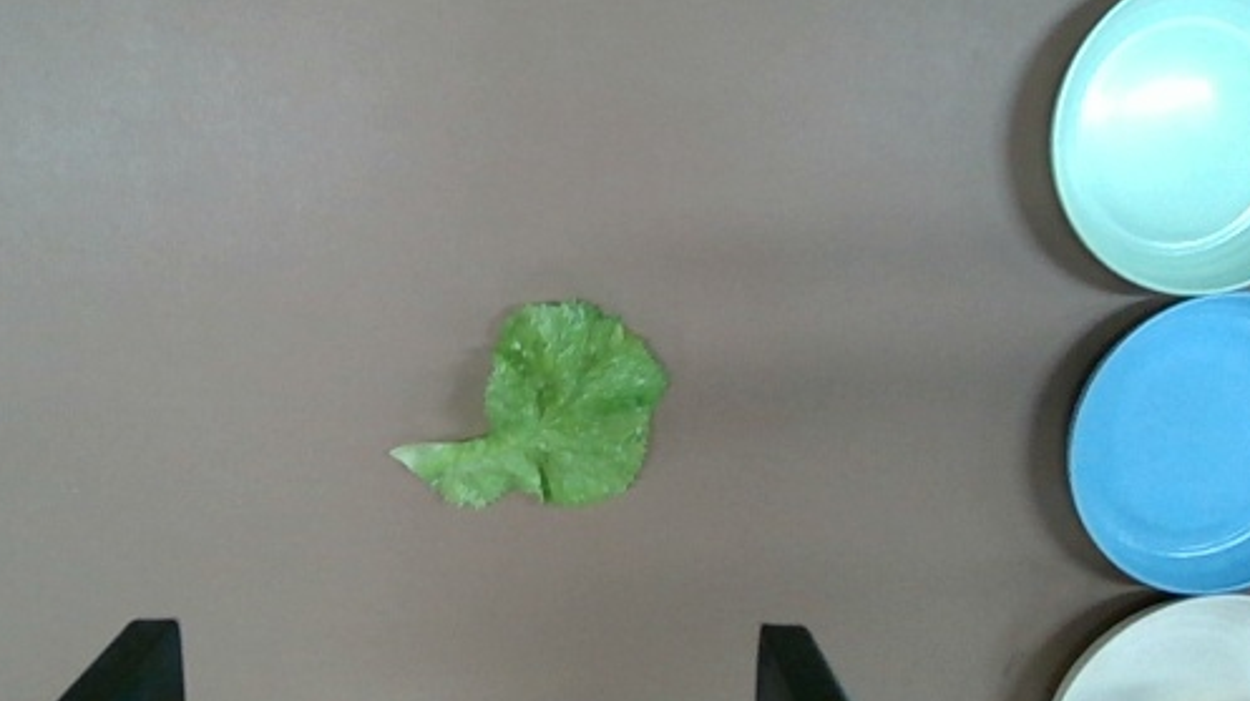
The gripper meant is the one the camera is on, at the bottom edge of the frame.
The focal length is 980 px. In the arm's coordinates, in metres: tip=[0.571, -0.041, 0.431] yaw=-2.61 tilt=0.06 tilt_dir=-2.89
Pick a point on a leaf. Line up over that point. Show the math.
Leaf: at (577, 388)
Where the gripper would land: (473, 339)
Offset right in the picture ≈ 0.062 m
Offset up in the picture ≈ -0.031 m
Picture right, in the arm's axes = (cos(yaw), sin(yaw)) = (cos(-2.61), sin(-2.61)) = (-0.862, -0.507)
Picture up, in the arm's axes = (-sin(yaw), cos(yaw)) = (0.507, -0.862)
Move = offset right × picture right + offset up × picture up = 0.062 × (-0.862, -0.507) + (-0.031) × (0.507, -0.862) = (-0.069, -0.005) m
Target = tip + move = (0.571, -0.041) + (-0.069, -0.005) = (0.502, -0.046) m
Length of the move = √((-0.069)² + (-0.005)²) = 0.069 m
Lined up already (within 0.02 m)? 0.069 ≥ 0.02, so no
